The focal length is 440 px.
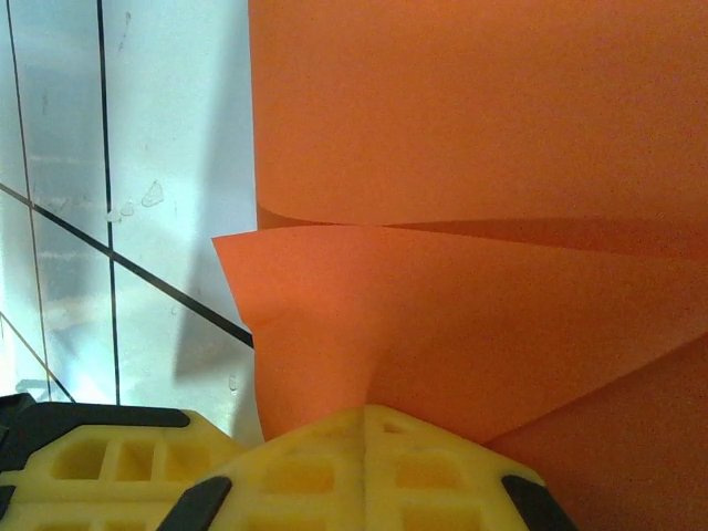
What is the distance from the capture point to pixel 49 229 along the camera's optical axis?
0.215 meters

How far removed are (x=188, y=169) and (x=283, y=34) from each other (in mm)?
52

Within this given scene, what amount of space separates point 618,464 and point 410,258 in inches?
1.74

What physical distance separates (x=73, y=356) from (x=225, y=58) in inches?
7.45

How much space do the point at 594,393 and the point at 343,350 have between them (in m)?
0.048

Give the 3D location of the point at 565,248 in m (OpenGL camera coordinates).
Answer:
(0.030, 0.003, -0.061)

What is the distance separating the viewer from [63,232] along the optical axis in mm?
203

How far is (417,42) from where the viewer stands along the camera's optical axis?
0.072 metres

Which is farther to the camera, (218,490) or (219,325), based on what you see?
(219,325)

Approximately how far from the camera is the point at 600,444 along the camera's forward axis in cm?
6.4

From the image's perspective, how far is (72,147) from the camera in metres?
0.179

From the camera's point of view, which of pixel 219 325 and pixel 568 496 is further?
pixel 219 325

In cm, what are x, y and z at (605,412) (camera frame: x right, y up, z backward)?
(3.6, -2.0, -6.2)

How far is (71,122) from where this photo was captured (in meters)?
0.176

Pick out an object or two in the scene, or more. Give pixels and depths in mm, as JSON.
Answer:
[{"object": "paper", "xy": [465, 321], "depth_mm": 72}]

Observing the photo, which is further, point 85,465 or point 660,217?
point 85,465

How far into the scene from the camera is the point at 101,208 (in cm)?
17.0

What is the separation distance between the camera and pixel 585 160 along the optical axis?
5.9 centimetres
